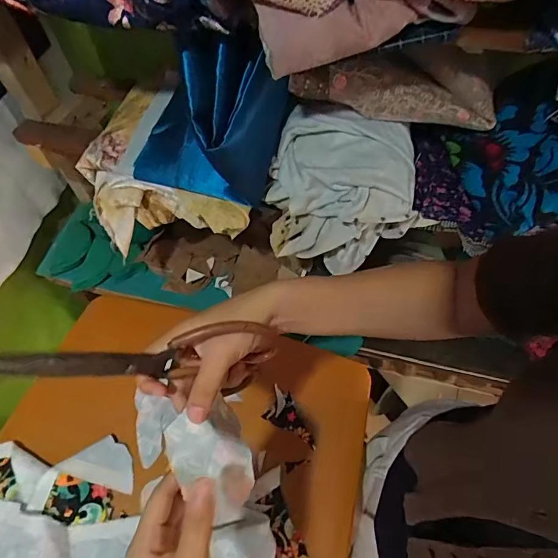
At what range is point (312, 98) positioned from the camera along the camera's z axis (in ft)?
1.725

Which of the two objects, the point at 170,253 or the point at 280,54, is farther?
the point at 170,253

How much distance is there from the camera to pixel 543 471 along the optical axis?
217mm

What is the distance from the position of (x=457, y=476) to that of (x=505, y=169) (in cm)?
37.2

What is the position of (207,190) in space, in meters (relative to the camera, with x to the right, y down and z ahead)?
(-0.096, -0.118, 0.557)

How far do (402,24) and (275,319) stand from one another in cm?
28.8

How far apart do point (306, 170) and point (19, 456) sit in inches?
20.87

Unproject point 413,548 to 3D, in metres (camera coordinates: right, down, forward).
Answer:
(0.107, 0.214, 0.331)

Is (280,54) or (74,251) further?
(74,251)

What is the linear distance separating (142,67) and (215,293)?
0.481m

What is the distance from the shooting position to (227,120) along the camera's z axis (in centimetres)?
45.9

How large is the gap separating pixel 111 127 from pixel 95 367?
0.410 metres

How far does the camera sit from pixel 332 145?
51.8 cm

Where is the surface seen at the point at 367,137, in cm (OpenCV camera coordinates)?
(11.0, -17.4, 51.5)

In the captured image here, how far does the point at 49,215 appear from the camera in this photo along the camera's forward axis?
915 millimetres

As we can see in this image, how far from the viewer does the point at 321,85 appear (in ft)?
1.648

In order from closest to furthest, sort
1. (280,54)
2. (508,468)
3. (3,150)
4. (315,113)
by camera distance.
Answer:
(508,468) < (280,54) < (315,113) < (3,150)

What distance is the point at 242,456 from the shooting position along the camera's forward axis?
12.67 inches

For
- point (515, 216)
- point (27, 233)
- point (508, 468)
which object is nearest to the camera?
point (508, 468)

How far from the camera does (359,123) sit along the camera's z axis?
51.6cm

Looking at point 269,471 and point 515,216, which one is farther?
point 269,471

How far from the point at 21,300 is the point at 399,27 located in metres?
0.897

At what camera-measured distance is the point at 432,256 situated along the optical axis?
2.533 feet
